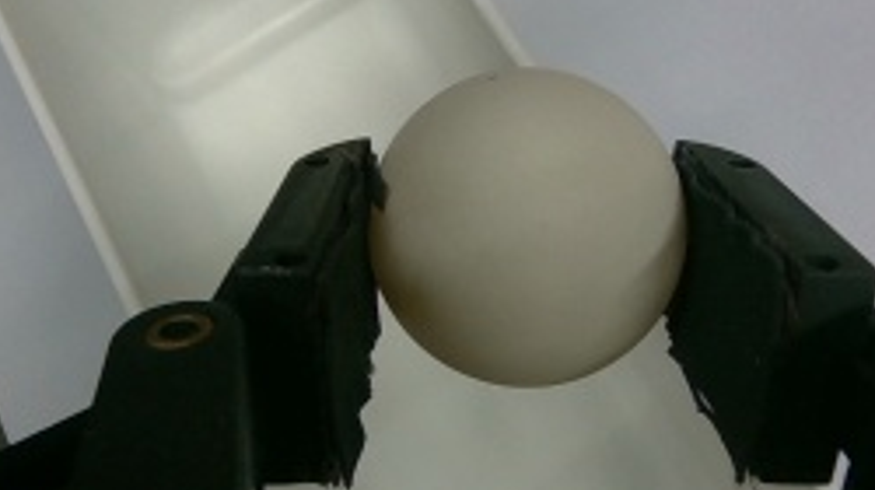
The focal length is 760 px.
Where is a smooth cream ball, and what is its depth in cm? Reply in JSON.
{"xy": [526, 225], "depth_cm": 8.7}
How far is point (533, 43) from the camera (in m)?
0.26
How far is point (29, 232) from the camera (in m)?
0.26
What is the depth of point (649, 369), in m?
0.22
